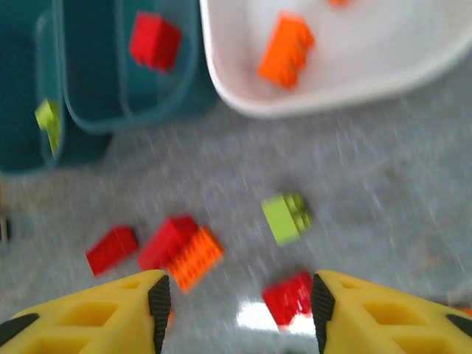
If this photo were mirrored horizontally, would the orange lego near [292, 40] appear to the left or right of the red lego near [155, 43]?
left
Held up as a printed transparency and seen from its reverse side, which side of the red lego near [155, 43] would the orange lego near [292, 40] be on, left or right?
left
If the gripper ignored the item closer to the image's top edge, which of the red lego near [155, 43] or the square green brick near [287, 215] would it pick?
the square green brick
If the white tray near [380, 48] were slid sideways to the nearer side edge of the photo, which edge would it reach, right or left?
right
